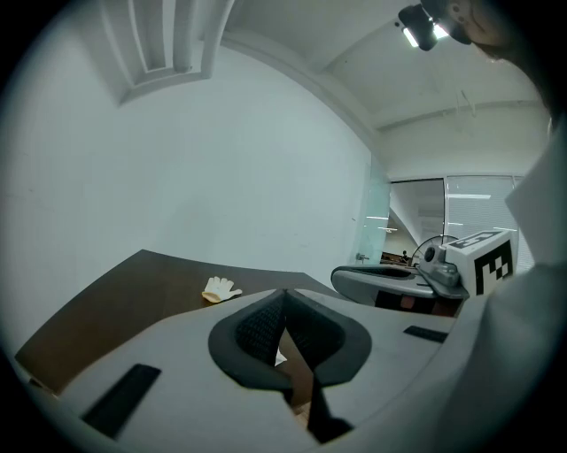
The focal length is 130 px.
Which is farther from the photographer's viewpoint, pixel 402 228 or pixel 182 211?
pixel 402 228

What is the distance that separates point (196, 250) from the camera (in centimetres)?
75.0

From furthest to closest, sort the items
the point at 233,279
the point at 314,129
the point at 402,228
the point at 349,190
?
the point at 402,228 → the point at 349,190 → the point at 314,129 → the point at 233,279

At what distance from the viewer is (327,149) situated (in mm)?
1291

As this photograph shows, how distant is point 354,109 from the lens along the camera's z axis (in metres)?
1.877

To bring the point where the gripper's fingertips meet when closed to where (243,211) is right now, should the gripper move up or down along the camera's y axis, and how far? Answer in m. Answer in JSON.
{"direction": "up", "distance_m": 0.157}

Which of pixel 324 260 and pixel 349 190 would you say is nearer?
pixel 324 260

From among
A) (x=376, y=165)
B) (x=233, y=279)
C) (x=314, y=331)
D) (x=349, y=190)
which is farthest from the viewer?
(x=376, y=165)

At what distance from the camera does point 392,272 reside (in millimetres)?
139

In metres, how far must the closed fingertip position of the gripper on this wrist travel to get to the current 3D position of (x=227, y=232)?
0.839

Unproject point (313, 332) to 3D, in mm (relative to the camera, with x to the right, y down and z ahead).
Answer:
(17, 66, 69)

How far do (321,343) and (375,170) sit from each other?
246.1 cm

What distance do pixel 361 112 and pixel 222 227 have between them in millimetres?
3174

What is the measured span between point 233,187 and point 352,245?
1518mm

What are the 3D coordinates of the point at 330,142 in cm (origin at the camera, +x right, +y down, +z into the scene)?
(49.3, -92.7, 131.1)

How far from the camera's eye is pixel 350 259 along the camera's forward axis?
1617 millimetres

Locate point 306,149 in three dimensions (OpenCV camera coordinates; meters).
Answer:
(0.191, -0.721, 1.144)

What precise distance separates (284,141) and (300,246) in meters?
0.927

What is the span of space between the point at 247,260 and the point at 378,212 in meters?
2.090

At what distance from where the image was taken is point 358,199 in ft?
5.357

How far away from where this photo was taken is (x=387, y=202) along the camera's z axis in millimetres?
2076

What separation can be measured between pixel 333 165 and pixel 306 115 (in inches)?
23.87

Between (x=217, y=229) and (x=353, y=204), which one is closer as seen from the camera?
(x=217, y=229)

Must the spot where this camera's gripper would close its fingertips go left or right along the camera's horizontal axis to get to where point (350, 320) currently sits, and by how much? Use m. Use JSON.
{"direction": "right", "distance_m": 0.024}

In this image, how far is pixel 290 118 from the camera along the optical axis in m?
1.033

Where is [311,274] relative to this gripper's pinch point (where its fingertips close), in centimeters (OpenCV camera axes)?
(24.7, 43.2, 115.9)

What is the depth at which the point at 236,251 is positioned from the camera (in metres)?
0.887
